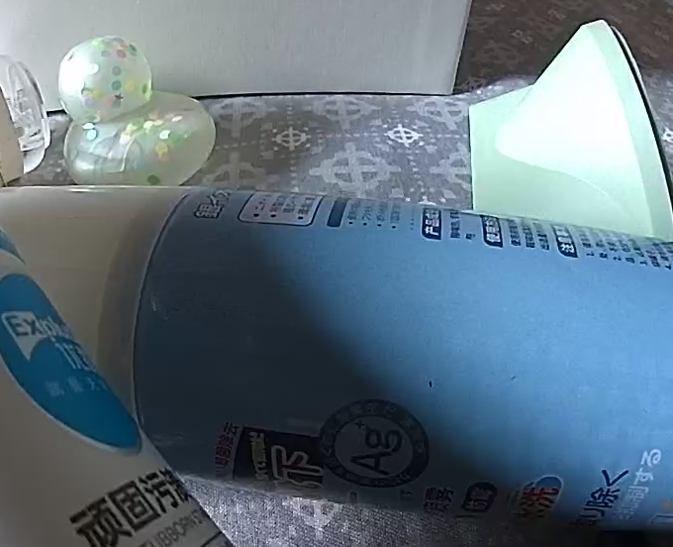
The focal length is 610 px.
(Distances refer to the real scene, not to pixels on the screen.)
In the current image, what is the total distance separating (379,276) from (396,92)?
0.498ft

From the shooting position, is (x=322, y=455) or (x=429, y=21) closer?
(x=322, y=455)

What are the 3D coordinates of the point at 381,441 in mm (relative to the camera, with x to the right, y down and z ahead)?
(6, 22, 79)

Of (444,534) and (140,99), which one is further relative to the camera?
(140,99)

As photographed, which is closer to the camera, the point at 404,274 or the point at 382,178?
the point at 404,274

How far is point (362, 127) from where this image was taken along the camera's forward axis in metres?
0.20

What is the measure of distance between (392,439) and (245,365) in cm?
2.2

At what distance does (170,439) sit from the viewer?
0.08 meters

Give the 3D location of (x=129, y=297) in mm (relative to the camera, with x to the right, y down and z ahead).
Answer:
(-28, 3, 81)

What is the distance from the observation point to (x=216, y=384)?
0.260ft

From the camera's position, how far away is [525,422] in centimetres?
7.7

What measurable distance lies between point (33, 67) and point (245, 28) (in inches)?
2.90

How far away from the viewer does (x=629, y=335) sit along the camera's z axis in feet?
0.26

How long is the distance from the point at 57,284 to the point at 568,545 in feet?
0.34

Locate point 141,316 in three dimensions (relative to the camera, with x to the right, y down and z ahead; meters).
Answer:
(-0.027, 0.006, 0.080)

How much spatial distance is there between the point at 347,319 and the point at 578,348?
32 millimetres

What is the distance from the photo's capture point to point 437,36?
0.657 feet

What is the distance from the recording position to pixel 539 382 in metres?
0.08

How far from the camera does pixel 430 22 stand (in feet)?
0.64

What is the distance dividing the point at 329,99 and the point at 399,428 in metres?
0.16

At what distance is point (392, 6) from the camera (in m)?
0.19
